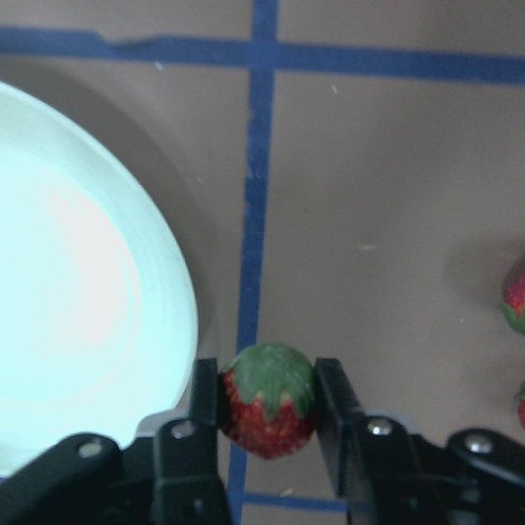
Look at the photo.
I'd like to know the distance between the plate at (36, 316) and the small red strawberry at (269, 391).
That's roughly 0.14 m.
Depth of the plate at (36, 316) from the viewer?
The camera is 0.24 m from the plate at (36, 316).
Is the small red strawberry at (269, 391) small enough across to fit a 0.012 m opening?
no
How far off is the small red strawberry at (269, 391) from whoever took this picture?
I'd say 0.14 m.
